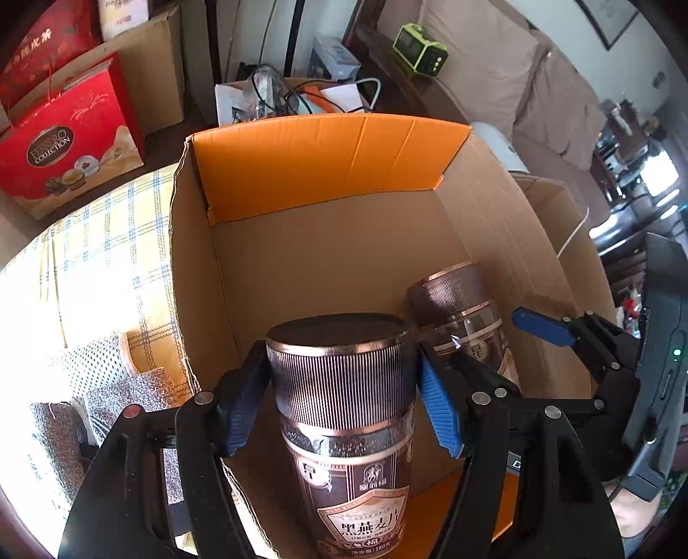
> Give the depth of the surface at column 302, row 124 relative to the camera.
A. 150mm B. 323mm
A.
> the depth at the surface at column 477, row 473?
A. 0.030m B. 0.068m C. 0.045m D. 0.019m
C.
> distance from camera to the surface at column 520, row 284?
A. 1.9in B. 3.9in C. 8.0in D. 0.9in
C.
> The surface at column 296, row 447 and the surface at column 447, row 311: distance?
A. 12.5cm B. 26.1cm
A.
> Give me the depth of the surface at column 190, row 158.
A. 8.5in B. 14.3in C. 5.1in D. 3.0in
C.
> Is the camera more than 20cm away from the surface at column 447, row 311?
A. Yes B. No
B.
